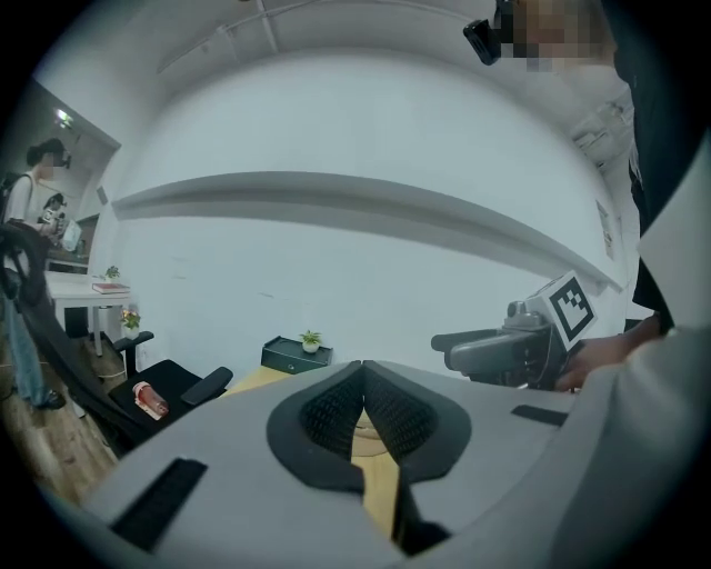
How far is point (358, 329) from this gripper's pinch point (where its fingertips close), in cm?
59.0

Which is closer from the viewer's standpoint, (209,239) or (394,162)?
(394,162)

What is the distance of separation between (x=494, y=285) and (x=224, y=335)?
4.443 ft

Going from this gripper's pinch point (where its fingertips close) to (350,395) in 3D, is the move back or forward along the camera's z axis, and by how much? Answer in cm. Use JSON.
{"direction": "back", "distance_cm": 2.7}

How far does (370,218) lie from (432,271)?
1.200ft

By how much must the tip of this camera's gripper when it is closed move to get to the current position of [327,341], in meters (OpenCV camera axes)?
(-0.138, 0.197, 0.564)

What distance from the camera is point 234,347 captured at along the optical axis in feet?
2.15

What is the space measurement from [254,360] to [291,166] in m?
0.85

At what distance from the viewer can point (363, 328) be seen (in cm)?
68.3

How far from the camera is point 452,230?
72.9 centimetres

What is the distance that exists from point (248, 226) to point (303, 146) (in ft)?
1.46

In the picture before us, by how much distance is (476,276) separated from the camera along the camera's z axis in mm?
717

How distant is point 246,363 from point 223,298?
0.33m

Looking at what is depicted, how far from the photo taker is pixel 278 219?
27.84 inches

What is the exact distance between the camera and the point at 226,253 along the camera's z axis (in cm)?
68.7

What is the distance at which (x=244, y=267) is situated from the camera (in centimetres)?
68.6

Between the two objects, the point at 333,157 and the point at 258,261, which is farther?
the point at 258,261

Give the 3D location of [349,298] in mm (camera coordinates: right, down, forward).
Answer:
(-36, 68, 691)

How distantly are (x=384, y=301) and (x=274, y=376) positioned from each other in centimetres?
50.2

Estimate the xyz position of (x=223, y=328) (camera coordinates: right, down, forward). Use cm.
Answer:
(-64.0, 22.2, 66.0)

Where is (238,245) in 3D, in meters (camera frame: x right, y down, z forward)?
(-0.572, -0.177, 0.692)

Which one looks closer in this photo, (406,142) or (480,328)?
(406,142)

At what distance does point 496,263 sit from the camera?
726 mm

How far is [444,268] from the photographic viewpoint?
71.4cm

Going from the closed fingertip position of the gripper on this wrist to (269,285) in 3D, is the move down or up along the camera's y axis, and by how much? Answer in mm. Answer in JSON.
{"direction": "up", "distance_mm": 40}
